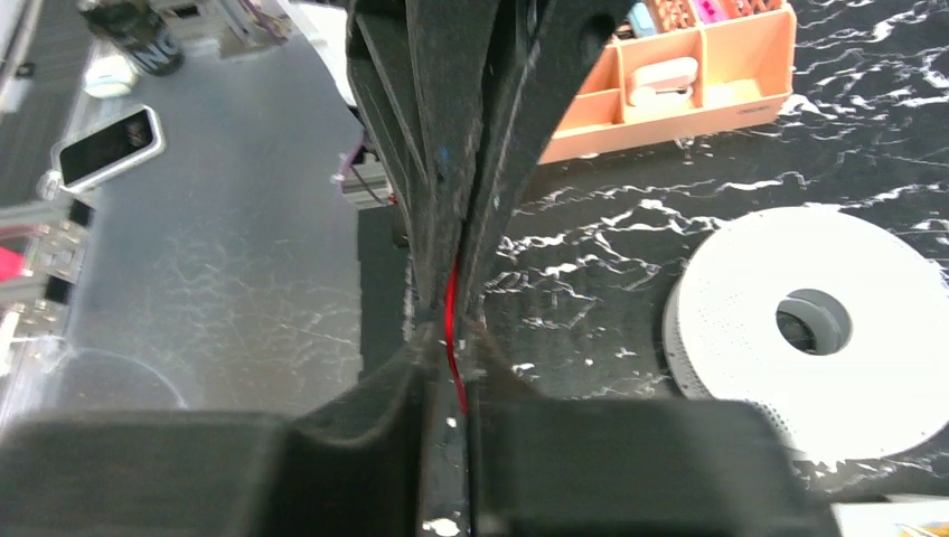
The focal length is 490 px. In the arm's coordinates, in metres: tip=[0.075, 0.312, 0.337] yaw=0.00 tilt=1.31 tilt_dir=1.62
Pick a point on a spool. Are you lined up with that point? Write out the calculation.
Spool: at (805, 321)
Where the gripper would land if it went straight down: (449, 330)
Offset right in the picture: about 0.252 m
Offset up in the picture: about 0.091 m
Picture right, in the arm's axes = (cos(yaw), sin(yaw)) = (cos(0.00), sin(0.00)) = (1.000, 0.000)
Picture up, in the arm's axes = (-sin(yaw), cos(yaw)) = (0.000, 1.000)
Move = offset right * picture right + offset up * picture up = 0.252 * (1.000, 0.000) + 0.091 * (0.000, 1.000) = (0.252, 0.091) m
Goal = tip + move = (0.075, 0.312) + (0.252, 0.091) = (0.327, 0.403) m
Length of the move = sqrt(0.252^2 + 0.091^2) = 0.268 m
Lined up (within 0.02 m)? 0.268 >= 0.02, so no
